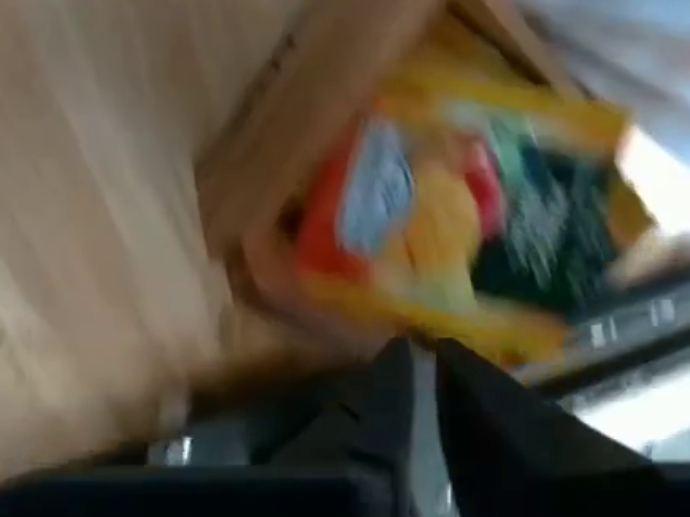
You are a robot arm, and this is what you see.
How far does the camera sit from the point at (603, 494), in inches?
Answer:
Roughly 1.7in from the viewpoint.
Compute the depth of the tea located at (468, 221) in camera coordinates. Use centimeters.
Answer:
It's about 15.2cm away.
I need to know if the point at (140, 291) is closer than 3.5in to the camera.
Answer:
no
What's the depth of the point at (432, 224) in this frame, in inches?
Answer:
5.9in or so.
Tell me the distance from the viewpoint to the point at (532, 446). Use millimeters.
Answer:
Maybe 61mm.
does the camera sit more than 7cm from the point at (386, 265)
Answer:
yes
